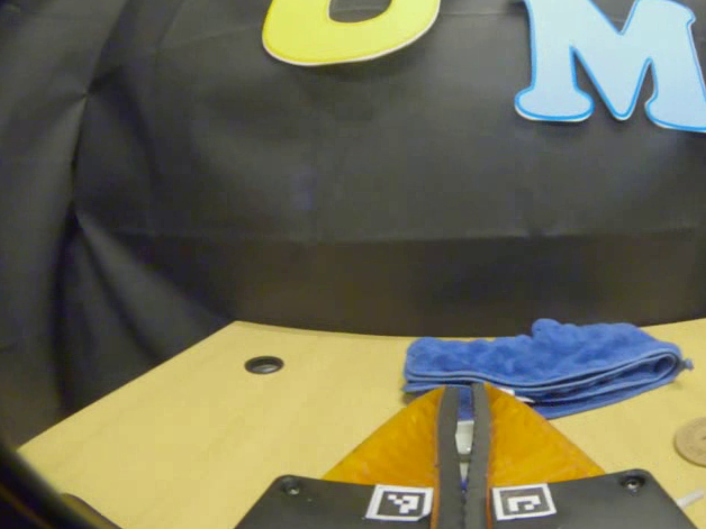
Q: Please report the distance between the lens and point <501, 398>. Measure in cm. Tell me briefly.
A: It's about 12.4 centimetres away.
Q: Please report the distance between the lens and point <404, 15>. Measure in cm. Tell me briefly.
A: It's about 43.4 centimetres away.
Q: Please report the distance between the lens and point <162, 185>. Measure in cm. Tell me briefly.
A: It's about 60.5 centimetres away.
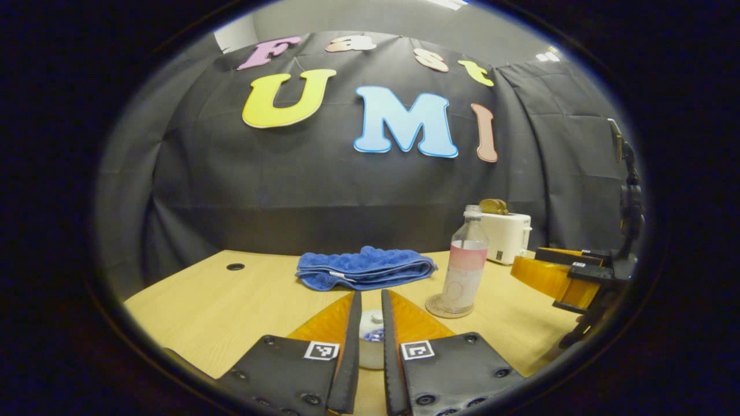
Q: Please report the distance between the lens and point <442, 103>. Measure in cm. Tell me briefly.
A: It's about 58.4 centimetres away.
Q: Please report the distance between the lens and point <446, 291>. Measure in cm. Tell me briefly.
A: It's about 26.4 centimetres away.
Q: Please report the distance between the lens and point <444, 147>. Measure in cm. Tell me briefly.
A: It's about 59.5 centimetres away.
